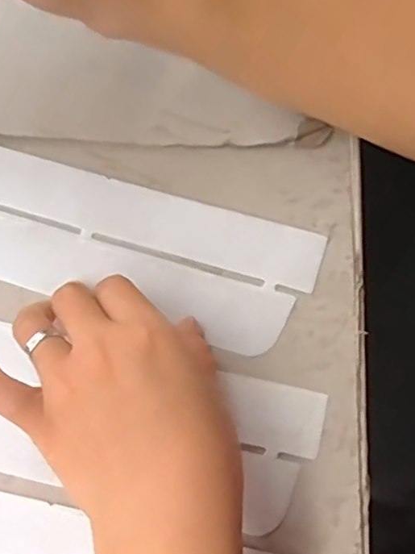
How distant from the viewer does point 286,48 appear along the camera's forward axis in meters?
0.284

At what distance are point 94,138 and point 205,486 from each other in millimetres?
208

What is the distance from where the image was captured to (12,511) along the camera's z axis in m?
0.259

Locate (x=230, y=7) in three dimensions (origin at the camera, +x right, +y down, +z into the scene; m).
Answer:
(0.009, -0.111, 0.275)

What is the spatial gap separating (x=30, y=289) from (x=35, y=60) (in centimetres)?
13.1

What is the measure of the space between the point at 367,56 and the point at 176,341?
0.145 meters

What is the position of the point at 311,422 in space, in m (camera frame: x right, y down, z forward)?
(0.047, 0.067, 0.275)

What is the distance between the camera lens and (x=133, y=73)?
13.48 inches

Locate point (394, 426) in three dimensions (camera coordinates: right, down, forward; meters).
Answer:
(0.342, 0.276, 1.110)

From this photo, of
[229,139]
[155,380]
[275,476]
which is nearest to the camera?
[155,380]

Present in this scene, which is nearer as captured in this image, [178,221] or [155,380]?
[155,380]

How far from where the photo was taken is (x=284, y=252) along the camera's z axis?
30.8cm

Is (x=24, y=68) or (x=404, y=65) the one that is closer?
(x=404, y=65)

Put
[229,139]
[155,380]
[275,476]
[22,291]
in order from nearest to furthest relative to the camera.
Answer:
[155,380] < [275,476] < [22,291] < [229,139]

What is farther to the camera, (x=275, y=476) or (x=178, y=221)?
(x=178, y=221)

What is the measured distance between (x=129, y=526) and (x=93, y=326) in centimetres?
7.9

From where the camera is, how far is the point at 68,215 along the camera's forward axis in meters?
0.316

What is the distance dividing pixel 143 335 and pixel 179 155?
0.135 m

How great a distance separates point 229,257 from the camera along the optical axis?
30.7 cm

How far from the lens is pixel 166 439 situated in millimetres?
202

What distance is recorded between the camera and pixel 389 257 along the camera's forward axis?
106.0 centimetres

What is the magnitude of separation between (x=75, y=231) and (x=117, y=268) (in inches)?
1.22

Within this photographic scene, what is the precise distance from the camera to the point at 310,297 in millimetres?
299
